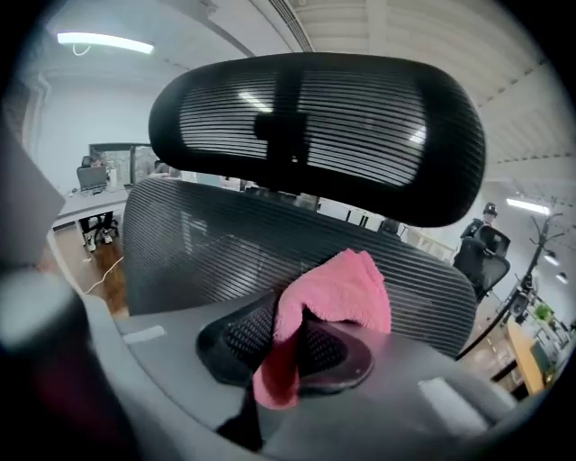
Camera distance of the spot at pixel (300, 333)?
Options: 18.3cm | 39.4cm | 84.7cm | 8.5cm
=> 8.5cm
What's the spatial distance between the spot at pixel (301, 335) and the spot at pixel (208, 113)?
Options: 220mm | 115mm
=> 220mm
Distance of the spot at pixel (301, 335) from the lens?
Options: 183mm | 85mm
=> 85mm
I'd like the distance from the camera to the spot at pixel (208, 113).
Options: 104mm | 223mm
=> 104mm
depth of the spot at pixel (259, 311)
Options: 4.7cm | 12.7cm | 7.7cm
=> 7.7cm
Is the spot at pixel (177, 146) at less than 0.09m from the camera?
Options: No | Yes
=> No
